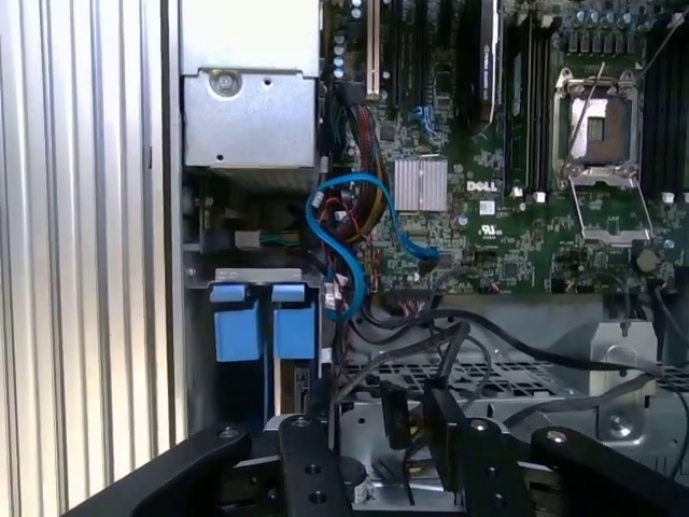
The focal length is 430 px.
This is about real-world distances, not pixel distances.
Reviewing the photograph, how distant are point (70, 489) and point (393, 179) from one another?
0.379 m

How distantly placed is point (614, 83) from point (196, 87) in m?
0.355

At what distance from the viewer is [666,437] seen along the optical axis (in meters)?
0.303

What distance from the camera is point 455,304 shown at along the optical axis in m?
0.380

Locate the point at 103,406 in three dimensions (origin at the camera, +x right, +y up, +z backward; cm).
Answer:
(-20.4, -12.1, -36.0)

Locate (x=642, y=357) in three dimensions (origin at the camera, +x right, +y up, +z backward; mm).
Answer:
(208, -65, -294)

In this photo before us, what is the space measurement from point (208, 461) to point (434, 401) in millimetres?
72

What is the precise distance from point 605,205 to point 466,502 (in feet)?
1.230

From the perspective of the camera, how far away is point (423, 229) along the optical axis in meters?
0.364

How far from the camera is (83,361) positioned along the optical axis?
1.172ft

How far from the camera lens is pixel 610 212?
1.236 ft

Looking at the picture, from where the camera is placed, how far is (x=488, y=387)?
12.50 inches

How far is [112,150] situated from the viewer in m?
0.353

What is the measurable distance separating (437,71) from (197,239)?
250mm

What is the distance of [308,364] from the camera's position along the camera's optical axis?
22.9 cm

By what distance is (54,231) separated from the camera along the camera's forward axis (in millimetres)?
350

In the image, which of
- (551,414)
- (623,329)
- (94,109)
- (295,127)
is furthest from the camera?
(94,109)

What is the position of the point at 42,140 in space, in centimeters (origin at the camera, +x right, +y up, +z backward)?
(-24.7, 10.2, -34.6)

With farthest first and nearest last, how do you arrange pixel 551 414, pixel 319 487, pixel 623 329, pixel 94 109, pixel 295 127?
pixel 94 109 > pixel 623 329 > pixel 551 414 > pixel 295 127 > pixel 319 487

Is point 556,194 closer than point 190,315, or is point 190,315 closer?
point 190,315

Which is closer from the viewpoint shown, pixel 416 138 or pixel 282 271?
pixel 282 271

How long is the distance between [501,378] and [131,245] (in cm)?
32.2
